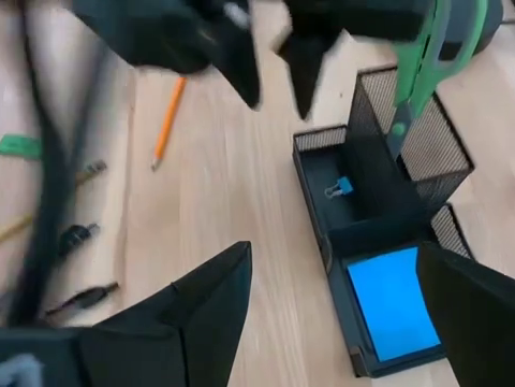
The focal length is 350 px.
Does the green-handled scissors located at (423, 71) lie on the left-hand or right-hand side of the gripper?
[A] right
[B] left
[A]
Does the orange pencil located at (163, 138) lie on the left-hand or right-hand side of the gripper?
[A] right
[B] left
[B]
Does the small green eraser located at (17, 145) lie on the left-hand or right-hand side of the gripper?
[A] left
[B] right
[A]
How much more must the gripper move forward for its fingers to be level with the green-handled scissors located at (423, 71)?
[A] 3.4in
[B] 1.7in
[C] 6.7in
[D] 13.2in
[C]
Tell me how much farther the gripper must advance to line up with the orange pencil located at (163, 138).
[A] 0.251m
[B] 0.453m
[A]
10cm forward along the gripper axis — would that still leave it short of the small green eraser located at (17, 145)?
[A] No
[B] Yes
[B]
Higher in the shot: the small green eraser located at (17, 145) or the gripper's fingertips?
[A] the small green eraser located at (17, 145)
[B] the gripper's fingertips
[A]
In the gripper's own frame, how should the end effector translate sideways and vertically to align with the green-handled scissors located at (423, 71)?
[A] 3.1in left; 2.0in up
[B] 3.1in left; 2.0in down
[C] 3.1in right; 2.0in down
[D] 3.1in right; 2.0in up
[D]
